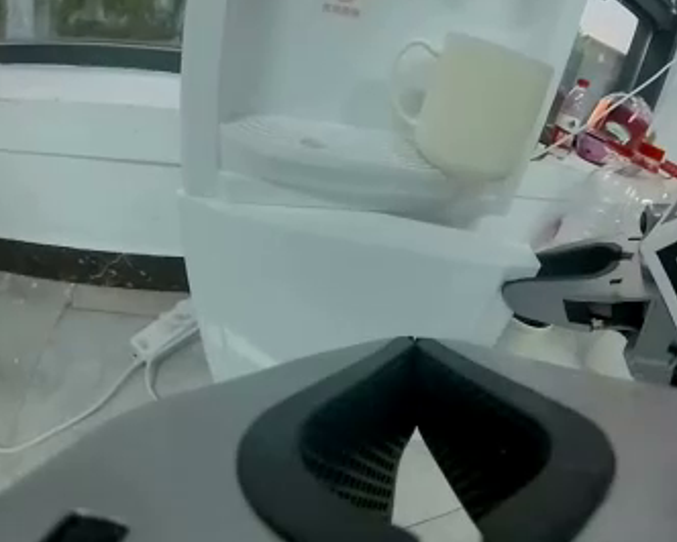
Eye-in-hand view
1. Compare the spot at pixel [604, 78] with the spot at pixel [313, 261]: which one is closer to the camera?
spot at pixel [313, 261]
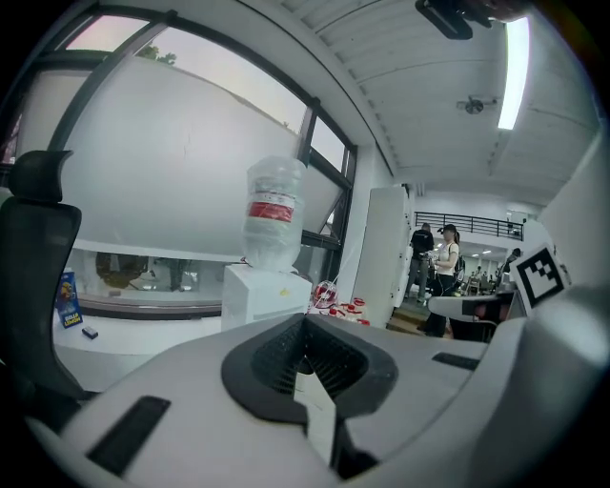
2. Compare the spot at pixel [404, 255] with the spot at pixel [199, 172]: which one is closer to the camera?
spot at pixel [199, 172]
